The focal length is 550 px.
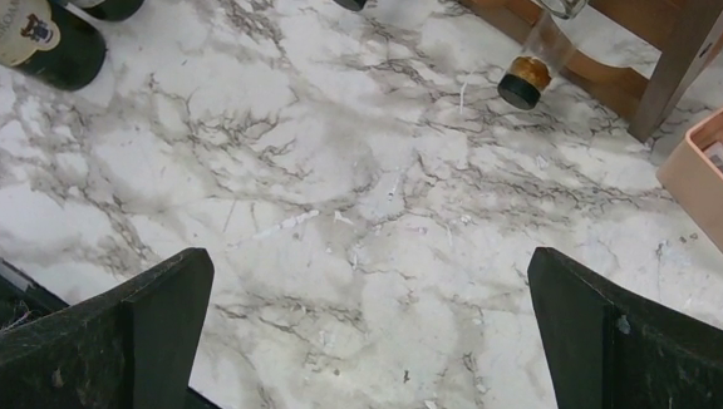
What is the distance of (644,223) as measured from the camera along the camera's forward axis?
360 mm

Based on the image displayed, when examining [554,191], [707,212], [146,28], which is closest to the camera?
[707,212]

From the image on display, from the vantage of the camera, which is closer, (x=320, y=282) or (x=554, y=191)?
(x=554, y=191)

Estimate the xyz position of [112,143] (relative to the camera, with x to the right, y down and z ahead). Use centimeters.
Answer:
(-23.2, -5.7, 51.9)

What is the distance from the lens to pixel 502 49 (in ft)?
1.360

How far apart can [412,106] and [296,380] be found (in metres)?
0.230

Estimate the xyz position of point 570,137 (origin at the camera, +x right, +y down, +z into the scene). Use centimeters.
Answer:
(15.2, -4.9, 38.6)

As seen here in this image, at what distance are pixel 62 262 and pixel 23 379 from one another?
19.38 inches

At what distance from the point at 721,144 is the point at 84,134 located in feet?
1.758

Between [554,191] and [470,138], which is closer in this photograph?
[554,191]

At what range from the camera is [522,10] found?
370mm

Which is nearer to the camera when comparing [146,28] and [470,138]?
[470,138]

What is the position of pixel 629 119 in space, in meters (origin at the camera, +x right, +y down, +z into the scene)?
(0.189, -0.060, 0.371)

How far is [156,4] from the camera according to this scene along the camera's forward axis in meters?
0.535

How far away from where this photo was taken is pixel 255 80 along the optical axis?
48.1 cm

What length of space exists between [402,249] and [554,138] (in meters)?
0.138

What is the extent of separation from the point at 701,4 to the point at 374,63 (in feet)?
0.892

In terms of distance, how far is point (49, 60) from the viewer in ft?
1.624

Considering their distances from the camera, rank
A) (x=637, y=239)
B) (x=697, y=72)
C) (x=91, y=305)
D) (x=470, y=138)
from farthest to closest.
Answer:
(x=470, y=138) → (x=637, y=239) → (x=697, y=72) → (x=91, y=305)

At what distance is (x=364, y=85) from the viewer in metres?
0.446

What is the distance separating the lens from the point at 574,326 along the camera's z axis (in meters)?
0.113

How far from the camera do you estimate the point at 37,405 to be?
0.258 feet

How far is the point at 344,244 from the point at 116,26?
1.087ft
